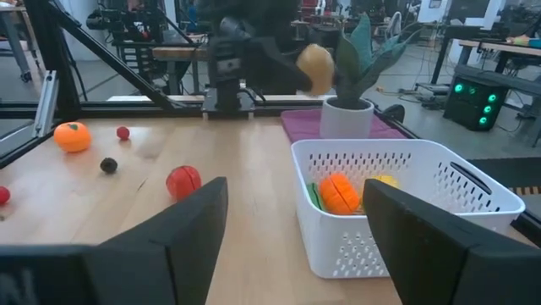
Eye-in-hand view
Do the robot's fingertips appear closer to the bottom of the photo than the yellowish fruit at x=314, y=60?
Yes.
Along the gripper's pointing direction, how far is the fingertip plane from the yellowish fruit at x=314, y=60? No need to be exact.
0.21 meters.
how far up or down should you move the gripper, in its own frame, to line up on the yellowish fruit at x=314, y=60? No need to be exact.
Up 0.04 meters.
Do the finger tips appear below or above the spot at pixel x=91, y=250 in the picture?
Above.
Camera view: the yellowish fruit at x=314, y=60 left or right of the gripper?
Right.
